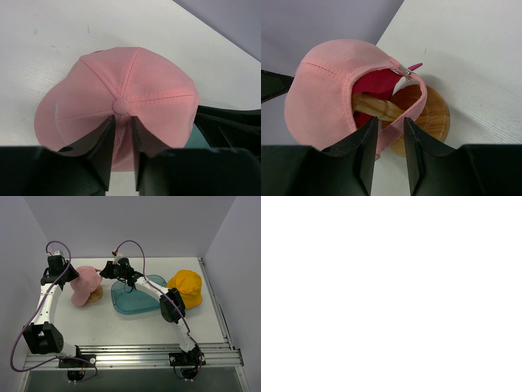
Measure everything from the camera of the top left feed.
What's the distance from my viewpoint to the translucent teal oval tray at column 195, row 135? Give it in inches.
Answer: about 18.9 inches
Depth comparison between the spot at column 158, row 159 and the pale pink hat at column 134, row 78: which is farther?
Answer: the pale pink hat at column 134, row 78
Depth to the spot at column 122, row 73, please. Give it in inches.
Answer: about 6.1 inches
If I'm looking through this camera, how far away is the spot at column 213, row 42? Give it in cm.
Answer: about 51.7 centimeters
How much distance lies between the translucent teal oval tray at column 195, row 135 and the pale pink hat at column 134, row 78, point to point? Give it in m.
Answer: about 0.400 meters
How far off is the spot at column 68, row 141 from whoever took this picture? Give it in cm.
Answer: about 16.0 centimeters
